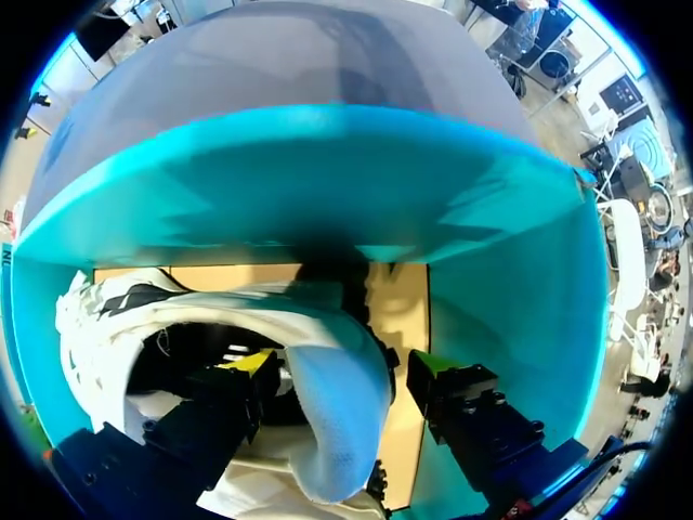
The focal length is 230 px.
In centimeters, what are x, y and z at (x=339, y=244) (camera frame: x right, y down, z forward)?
(-0.3, -1.0, 10.9)

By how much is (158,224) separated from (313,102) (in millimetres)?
194

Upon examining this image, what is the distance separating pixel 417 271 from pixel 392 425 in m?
0.13

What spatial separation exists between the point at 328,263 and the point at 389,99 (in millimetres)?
187

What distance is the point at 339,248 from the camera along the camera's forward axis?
117mm

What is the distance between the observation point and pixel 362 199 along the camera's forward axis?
0.06 m

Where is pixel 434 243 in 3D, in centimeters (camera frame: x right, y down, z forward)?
(4.5, -1.1, 10.8)

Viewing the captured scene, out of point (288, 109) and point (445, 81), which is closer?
point (288, 109)

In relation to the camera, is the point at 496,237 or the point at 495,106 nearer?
the point at 496,237

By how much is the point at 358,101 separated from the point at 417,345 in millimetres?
233

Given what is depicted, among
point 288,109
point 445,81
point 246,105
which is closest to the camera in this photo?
point 288,109

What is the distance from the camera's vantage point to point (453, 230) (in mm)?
85

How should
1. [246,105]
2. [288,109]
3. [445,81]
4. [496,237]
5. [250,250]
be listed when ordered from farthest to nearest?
[445,81] → [246,105] → [250,250] → [496,237] → [288,109]

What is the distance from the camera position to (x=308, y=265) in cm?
16.2

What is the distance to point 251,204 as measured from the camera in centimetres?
5.9

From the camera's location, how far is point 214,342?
113mm

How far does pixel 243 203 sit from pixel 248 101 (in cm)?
21.2

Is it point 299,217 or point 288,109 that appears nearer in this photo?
point 288,109

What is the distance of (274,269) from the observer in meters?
0.16

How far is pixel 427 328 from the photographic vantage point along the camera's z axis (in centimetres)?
16.4

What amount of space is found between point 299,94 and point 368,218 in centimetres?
20.2

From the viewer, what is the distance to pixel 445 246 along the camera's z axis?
0.11 m

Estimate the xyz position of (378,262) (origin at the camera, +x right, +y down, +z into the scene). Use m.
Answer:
(0.024, -0.002, 0.165)
